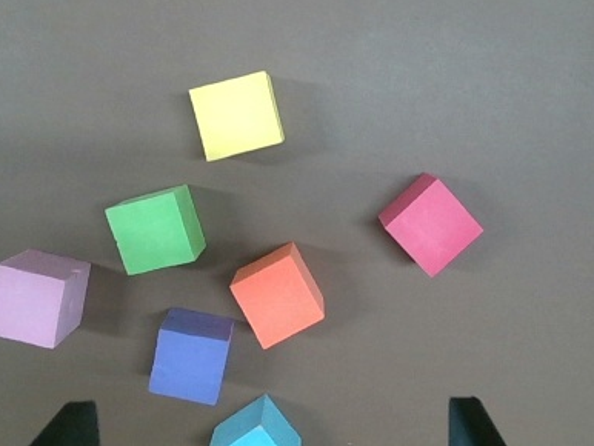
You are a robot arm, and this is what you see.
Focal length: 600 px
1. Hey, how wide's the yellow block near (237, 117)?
0.065 m
